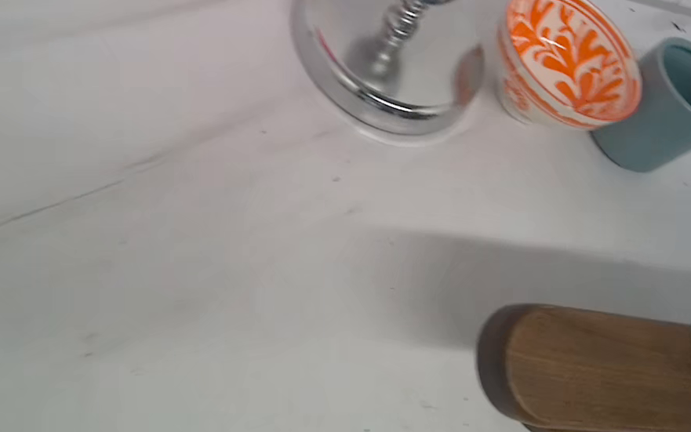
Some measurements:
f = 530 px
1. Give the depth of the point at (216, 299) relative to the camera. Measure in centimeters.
27.5 cm
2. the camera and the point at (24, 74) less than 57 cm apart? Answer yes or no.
yes
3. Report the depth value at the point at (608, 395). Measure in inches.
9.8 in
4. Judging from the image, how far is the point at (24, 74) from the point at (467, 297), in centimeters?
28.8 cm
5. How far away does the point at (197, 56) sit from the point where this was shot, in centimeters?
32.4 cm
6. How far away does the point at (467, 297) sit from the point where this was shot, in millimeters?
340 mm
